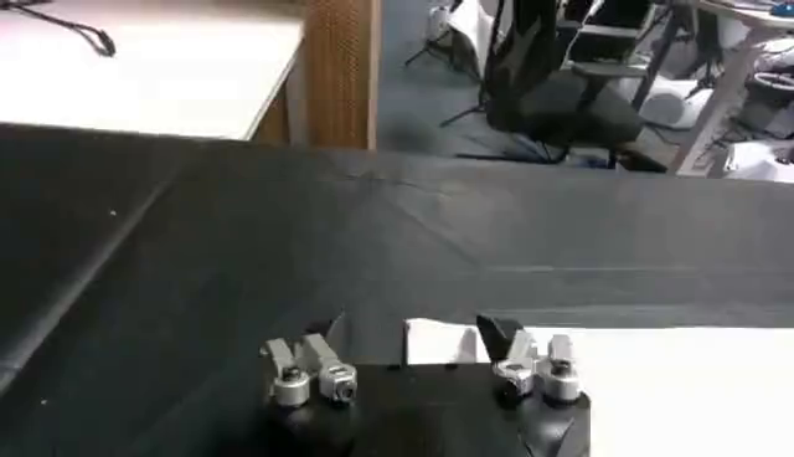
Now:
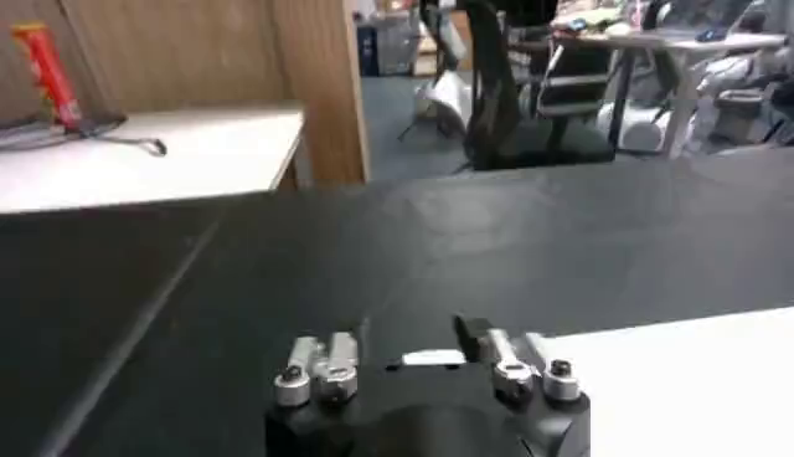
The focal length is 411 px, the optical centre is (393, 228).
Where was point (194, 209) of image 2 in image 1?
[133, 153]
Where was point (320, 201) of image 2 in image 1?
[315, 173]
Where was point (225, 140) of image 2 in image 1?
[199, 46]
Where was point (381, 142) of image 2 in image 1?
[386, 64]
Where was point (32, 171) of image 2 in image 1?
out of view
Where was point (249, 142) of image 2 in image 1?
[231, 54]
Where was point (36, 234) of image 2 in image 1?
out of view
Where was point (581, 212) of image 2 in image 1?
[678, 259]
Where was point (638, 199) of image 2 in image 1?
[753, 249]
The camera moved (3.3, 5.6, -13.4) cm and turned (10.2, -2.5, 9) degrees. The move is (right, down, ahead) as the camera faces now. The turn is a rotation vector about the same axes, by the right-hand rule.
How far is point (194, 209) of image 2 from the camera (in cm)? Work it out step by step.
In image 1: (133, 153)
Lens distortion: small
With the camera's turn undone = (133, 153) rotated by (-10.2, 2.5, -9) degrees = (157, 266)
Parallax in y = 266 - 209 = 57 px
Pixels from centre = 266 - 228 = 38 px
Depth = (focal length × move down - pixels from centre × move ahead) / parallax = (411 × 5.6 - 38 × (-13.4)) / 57 = (2301.6 - (-509.2)) / 57 = 2810.8 / 57 = 49.3 cm
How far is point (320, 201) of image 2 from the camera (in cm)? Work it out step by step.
In image 1: (315, 173)
Lens distortion: small
With the camera's turn undone = (315, 173) rotated by (-10.2, 2.5, -9) degrees = (332, 258)
Parallax in y = 258 - 201 = 57 px
Pixels from centre = 258 - 228 = 30 px
Depth = (focal length × move down - pixels from centre × move ahead) / parallax = (411 × 5.6 - 30 × (-13.4)) / 57 = (2301.6 - (-402)) / 57 = 2703.6 / 57 = 47.4 cm
